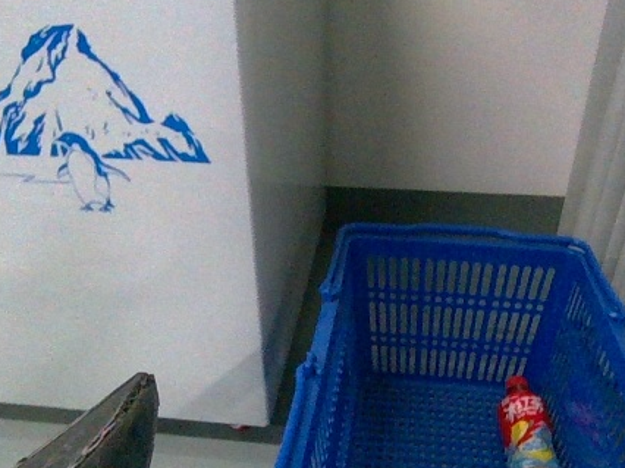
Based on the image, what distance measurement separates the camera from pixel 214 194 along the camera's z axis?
575 mm

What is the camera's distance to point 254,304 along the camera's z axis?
2.097 ft

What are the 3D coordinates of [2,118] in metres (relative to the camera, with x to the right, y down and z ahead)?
(-0.286, -0.106, 0.559)

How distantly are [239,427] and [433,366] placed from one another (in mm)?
285

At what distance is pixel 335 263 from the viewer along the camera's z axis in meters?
0.701

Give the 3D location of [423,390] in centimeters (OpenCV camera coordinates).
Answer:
(15.8, 22.4, 81.3)

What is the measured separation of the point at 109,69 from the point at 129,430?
495mm

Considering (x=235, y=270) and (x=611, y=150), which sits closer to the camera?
(x=235, y=270)

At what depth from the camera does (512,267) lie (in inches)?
29.29

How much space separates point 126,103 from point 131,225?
129mm

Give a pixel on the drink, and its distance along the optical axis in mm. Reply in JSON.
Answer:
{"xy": [531, 455], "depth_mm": 658}

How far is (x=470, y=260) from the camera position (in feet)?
2.446

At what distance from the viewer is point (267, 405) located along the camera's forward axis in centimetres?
72.8

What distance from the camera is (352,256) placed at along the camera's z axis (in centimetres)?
75.9

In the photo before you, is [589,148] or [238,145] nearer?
[238,145]

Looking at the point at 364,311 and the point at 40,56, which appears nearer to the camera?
the point at 40,56

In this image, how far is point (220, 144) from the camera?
549 mm

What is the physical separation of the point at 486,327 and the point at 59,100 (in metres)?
0.584
